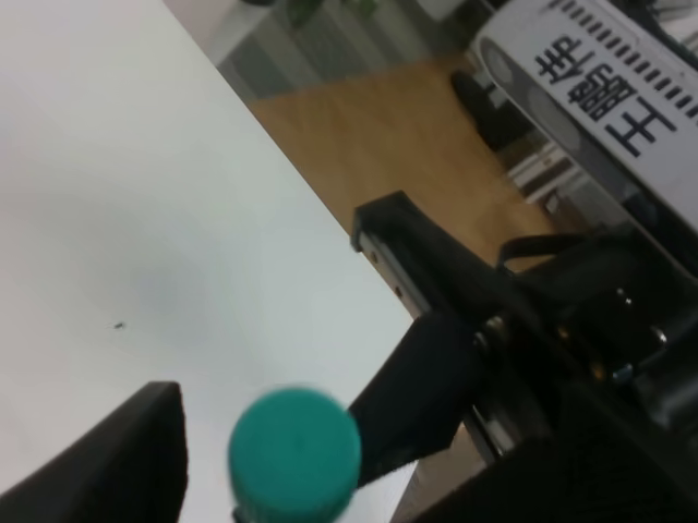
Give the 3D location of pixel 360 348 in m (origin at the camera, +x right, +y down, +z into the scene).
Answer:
(0.004, 0.074, 0.593)

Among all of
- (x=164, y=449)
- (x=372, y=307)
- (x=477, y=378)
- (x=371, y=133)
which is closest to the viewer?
(x=164, y=449)

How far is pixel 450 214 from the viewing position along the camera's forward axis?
269.6 cm

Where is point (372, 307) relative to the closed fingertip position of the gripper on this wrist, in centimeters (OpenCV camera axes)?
(1.3, 1.1, 51.7)

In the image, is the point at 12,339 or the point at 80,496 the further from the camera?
the point at 12,339

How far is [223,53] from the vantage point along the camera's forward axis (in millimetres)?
1651

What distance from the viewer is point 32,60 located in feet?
1.62

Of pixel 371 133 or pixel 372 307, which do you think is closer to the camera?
pixel 372 307

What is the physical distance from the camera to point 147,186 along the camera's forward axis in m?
0.51

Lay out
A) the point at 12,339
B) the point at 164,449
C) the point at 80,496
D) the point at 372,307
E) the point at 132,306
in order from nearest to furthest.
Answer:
the point at 80,496 → the point at 164,449 → the point at 12,339 → the point at 132,306 → the point at 372,307

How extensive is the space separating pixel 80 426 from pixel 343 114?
87.99 inches

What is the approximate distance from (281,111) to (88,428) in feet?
6.23

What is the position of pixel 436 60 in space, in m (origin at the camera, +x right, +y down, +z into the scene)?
(0.463, -1.169, 3.779)

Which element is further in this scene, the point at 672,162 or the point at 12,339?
the point at 12,339

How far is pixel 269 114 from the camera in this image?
210.3cm

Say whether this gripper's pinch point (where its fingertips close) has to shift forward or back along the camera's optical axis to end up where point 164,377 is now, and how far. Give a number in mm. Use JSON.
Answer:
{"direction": "forward", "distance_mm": 301}

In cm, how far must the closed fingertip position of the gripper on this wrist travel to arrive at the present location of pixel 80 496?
5.5

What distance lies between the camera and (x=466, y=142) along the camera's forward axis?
3347mm

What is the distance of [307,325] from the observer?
0.56 m

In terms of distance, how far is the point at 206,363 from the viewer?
45.6 cm

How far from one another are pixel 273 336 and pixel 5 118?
0.787 ft

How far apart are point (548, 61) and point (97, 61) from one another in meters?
0.49

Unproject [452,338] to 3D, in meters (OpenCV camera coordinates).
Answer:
(0.024, 0.018, 0.161)

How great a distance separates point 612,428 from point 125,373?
35.7 centimetres

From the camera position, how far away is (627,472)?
97 millimetres

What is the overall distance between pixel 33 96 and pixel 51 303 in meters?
0.17

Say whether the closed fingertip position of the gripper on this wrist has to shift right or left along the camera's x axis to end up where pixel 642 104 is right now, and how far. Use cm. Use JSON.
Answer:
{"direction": "right", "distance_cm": 5.4}
